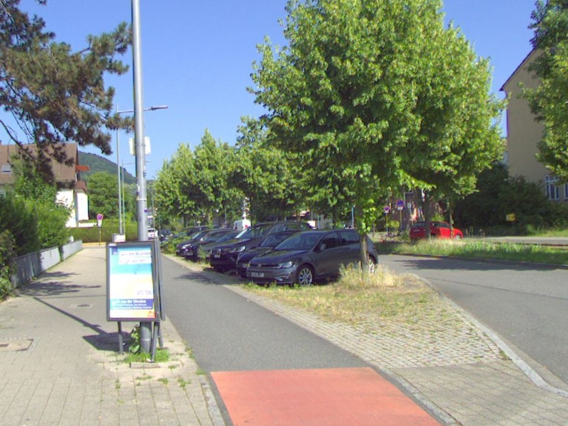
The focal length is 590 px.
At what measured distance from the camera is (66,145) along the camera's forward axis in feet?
41.7

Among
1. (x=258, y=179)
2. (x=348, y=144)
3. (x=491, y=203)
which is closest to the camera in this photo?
(x=348, y=144)

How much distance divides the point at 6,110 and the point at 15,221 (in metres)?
4.28

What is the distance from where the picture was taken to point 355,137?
1316cm

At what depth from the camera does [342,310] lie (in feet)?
35.4

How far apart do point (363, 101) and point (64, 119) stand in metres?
6.54

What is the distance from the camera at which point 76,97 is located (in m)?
10.4

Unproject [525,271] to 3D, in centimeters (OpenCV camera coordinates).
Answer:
(636, 152, 1736)

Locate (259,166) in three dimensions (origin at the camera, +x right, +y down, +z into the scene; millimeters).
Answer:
(-1044, -1798, 24317)

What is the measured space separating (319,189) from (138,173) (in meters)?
29.2

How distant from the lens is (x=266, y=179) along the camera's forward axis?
2429 cm

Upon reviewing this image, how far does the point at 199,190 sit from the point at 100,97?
915 inches

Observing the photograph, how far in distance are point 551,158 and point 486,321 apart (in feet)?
73.3

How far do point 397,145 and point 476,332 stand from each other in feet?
18.6

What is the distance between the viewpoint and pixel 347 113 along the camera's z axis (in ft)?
44.4

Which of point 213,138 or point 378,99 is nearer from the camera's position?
point 378,99

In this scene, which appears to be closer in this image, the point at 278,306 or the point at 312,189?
the point at 278,306

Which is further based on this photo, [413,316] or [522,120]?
[522,120]

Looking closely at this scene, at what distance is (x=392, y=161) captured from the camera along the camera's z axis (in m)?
13.9

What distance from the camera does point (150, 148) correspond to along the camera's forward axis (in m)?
7.09

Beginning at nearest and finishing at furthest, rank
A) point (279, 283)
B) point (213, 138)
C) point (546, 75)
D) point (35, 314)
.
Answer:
point (35, 314)
point (279, 283)
point (546, 75)
point (213, 138)

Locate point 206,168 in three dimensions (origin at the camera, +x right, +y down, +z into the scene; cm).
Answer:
(-450, -250, 3431)

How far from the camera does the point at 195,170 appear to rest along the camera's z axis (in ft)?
114
